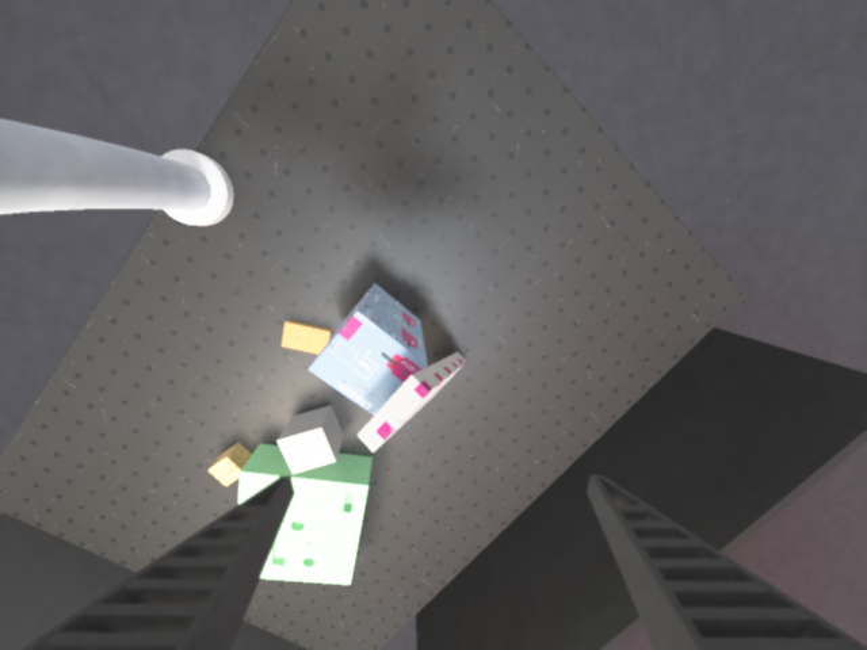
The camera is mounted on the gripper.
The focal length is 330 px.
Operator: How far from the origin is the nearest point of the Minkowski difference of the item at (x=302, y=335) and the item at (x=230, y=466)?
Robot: Roughly 19.1 cm.
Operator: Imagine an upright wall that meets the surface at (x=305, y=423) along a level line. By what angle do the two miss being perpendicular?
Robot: Roughly 90 deg.
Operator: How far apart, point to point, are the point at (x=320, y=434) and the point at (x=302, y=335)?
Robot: Roughly 14.6 cm.
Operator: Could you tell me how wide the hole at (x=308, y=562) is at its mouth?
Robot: Roughly 2.0 cm.
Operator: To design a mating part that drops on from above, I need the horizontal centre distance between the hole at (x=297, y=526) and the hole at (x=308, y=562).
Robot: Roughly 7.5 cm.
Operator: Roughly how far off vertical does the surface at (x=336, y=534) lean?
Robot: Roughly 90 deg.
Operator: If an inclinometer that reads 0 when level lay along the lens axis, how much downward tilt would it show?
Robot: Roughly 74 deg.
